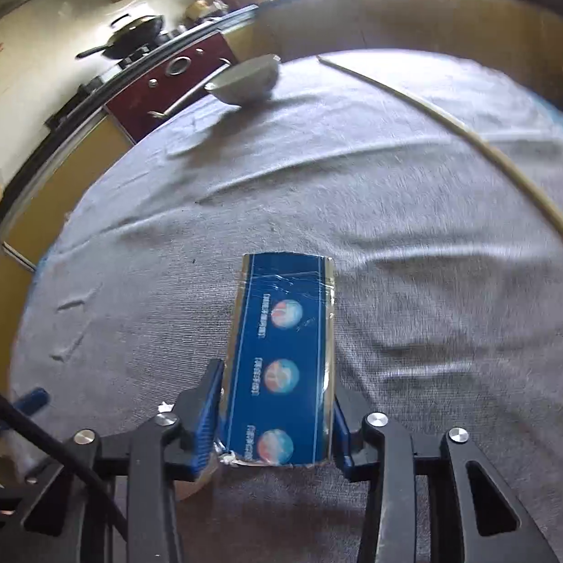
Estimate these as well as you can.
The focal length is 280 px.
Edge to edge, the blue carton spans 0.038 meters.
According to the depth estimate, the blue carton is 0.088 meters from the camera.
